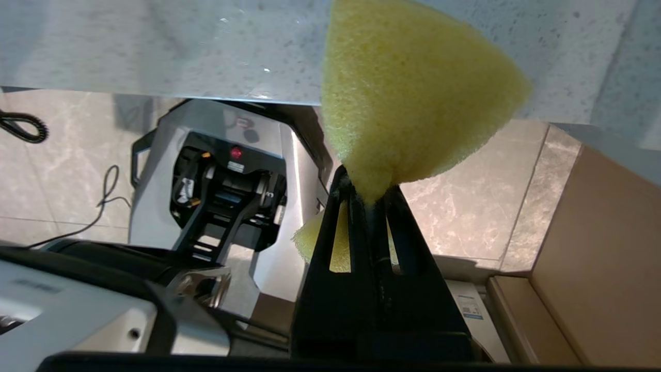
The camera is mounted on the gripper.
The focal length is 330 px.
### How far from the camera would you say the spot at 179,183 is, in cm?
100.9 centimeters

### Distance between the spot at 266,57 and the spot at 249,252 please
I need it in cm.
111.4 centimeters

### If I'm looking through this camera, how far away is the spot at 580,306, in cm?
102.9 centimeters

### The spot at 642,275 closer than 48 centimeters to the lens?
no

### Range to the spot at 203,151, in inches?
38.6 inches

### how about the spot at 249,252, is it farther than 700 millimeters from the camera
yes

